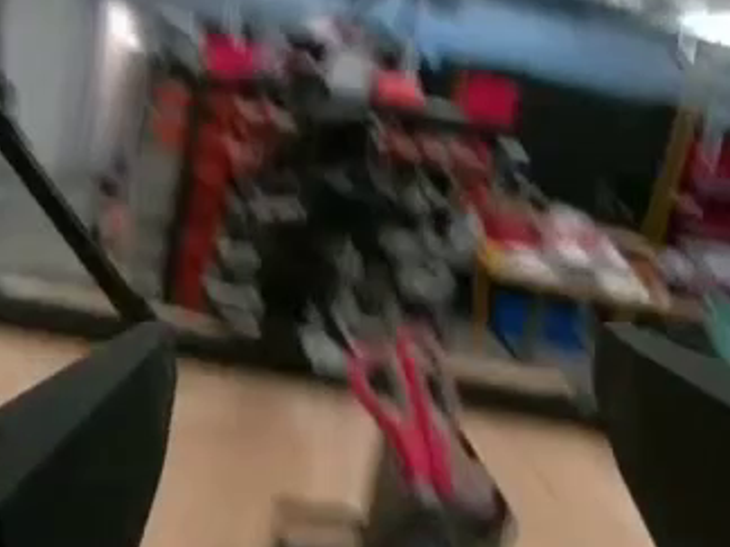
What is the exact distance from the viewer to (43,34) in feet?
13.749

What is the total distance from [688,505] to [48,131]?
4755mm

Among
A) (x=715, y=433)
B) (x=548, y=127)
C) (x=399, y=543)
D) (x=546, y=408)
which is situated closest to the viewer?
(x=715, y=433)

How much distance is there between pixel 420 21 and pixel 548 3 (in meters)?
0.730

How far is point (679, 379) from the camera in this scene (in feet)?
0.290

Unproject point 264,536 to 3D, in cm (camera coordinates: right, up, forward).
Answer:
(-6.8, -17.4, 49.0)

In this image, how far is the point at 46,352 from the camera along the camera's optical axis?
2.307ft

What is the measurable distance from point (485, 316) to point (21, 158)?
2.535 m

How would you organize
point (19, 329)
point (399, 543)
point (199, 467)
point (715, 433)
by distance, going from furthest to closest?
point (19, 329) > point (199, 467) > point (399, 543) > point (715, 433)

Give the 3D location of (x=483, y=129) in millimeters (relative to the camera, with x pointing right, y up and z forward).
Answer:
(379, 472, 2375)

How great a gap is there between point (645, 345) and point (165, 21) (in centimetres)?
455.0

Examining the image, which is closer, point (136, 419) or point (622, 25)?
point (136, 419)

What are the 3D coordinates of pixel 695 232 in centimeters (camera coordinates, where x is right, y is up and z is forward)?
(172.0, 22.0, 393.6)

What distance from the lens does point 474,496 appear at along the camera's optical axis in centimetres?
37.3

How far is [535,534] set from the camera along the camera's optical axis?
1.898ft

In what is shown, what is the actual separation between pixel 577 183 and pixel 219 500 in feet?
12.909

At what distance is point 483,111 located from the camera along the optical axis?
2.373 m

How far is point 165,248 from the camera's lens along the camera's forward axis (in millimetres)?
2694

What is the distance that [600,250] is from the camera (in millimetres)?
2689

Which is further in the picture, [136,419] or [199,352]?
[199,352]

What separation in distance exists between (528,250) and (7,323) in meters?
2.221

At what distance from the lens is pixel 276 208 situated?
59.8cm
